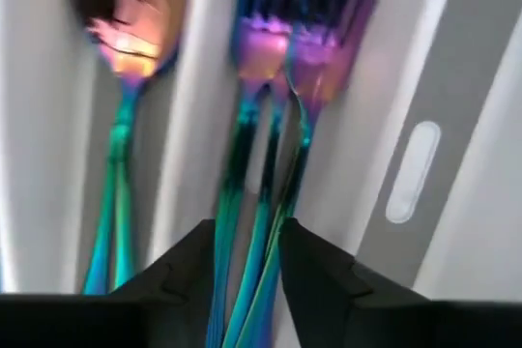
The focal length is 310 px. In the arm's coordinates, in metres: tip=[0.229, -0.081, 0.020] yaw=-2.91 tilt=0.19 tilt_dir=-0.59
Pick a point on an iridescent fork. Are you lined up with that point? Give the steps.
Iridescent fork: pixel (136, 38)
Going straight down, the gripper lands at: (249, 216)
Gap right in the image ≈ -0.040 m
Gap up in the image ≈ 0.066 m
Image right, in the arm's axes = (cos(yaw), sin(yaw)) = (cos(-2.91), sin(-2.91)) = (-0.973, -0.230)
Image up, in the arm's axes = (-sin(yaw), cos(yaw)) = (0.230, -0.973)
Move = gap right × image right + gap up × image up = -0.040 × (-0.973, -0.230) + 0.066 × (0.230, -0.973) = (0.054, -0.055) m
Goal = tip + move = (0.229, -0.081) + (0.054, -0.055) = (0.283, -0.136) m
Length of the move = √(0.054² + (-0.055)²) = 0.077 m
Lined up (within 0.02 m)? 0.077 ≥ 0.02, so no
